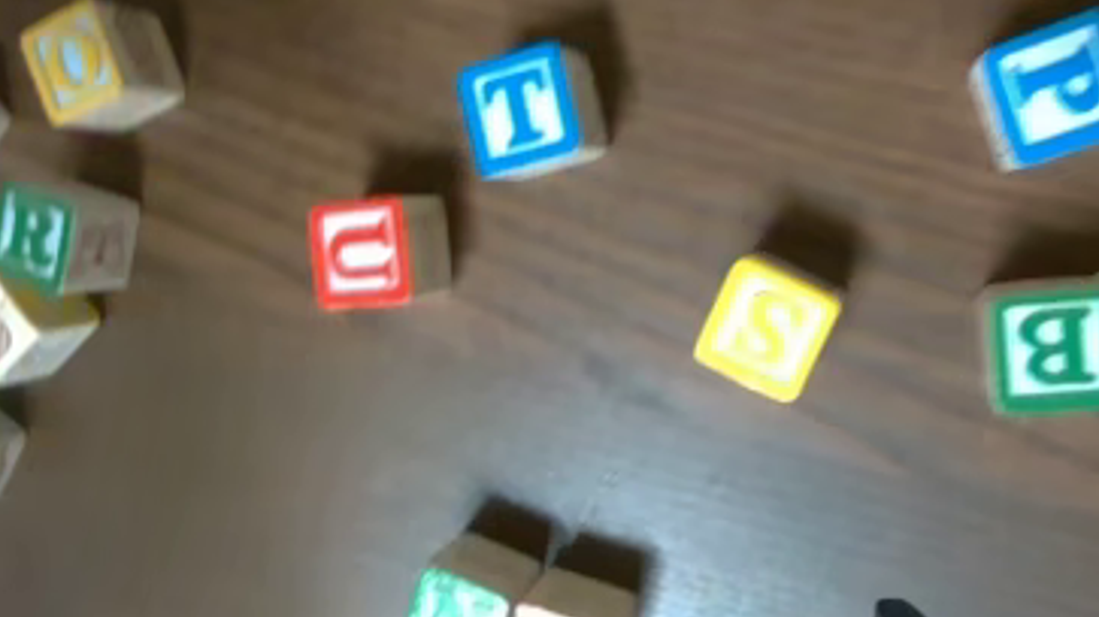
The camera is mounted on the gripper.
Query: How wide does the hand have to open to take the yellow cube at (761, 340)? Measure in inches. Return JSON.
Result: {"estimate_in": 1.2}
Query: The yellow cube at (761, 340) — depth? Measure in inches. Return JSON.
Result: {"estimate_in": 10.2}
